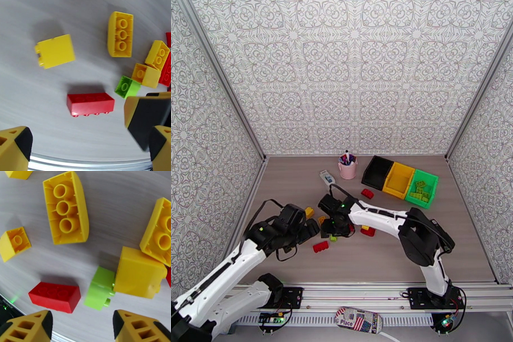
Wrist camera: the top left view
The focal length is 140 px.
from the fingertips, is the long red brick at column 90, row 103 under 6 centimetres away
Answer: No
